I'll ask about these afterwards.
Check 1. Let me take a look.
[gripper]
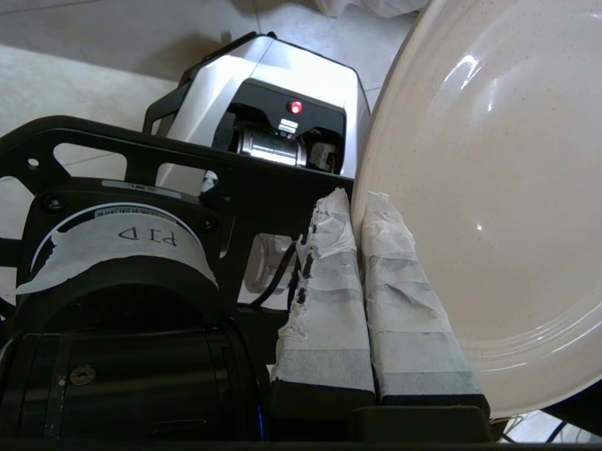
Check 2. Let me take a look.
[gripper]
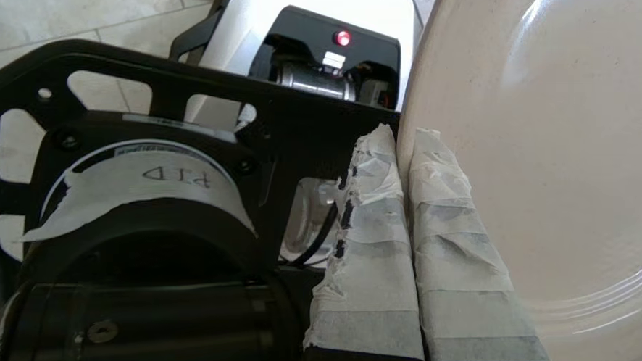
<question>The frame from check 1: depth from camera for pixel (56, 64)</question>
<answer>0.948 m</answer>
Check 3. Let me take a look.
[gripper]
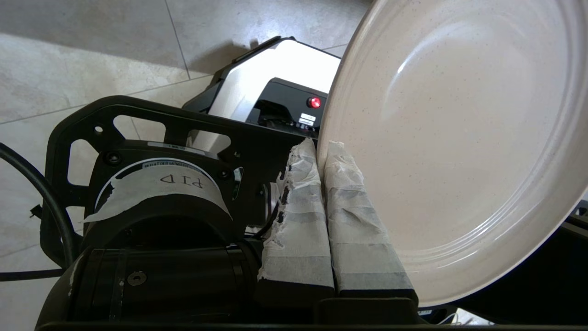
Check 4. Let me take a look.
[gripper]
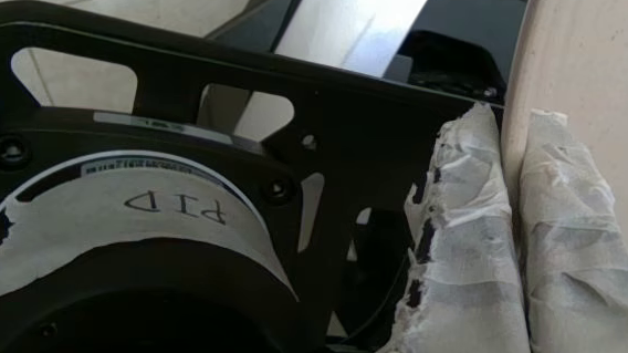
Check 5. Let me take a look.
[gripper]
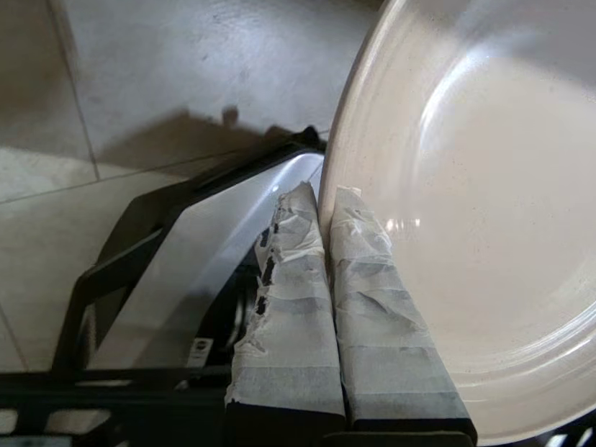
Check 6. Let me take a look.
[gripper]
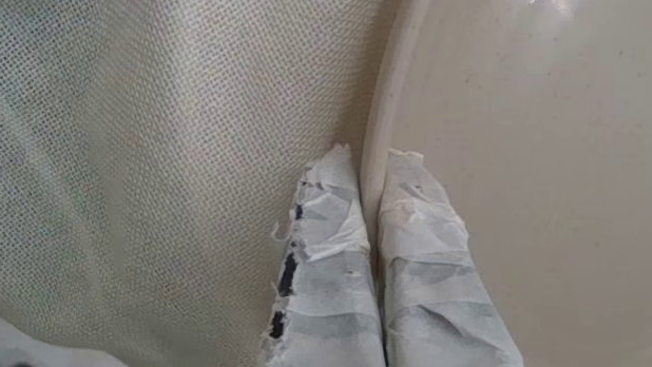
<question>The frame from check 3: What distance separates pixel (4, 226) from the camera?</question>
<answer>0.806 m</answer>
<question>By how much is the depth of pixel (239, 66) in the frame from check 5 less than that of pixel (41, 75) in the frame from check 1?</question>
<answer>0.251 m</answer>
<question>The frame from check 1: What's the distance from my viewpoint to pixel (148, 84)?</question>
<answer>1.044 m</answer>
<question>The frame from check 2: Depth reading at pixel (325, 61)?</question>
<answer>0.951 m</answer>
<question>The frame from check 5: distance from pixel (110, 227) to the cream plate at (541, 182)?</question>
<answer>0.664 m</answer>
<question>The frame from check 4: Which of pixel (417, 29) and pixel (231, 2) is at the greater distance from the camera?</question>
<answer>pixel (231, 2)</answer>
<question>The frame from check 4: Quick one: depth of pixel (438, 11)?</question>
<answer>0.576 m</answer>
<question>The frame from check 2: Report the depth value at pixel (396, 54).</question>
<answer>0.970 m</answer>
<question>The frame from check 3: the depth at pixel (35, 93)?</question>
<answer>0.745 m</answer>
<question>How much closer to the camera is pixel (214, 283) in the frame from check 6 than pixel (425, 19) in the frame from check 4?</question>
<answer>0.444 m</answer>
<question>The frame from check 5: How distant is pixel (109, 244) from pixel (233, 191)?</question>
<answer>0.266 m</answer>
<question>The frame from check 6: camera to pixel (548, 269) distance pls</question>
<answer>0.179 m</answer>
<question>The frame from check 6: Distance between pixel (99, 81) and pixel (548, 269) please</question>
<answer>0.122 m</answer>
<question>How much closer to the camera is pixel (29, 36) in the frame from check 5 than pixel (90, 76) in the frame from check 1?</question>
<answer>0.416 m</answer>
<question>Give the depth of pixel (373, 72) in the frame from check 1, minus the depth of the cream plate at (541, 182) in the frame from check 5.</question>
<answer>1.040 m</answer>
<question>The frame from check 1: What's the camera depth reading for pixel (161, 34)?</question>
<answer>1.001 m</answer>
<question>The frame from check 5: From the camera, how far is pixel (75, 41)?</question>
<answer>0.595 m</answer>
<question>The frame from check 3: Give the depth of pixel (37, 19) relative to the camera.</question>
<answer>0.684 m</answer>
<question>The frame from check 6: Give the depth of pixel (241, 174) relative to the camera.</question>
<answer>0.127 m</answer>
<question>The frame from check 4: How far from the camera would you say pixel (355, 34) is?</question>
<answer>0.571 m</answer>
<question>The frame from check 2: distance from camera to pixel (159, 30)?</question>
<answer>1.072 m</answer>
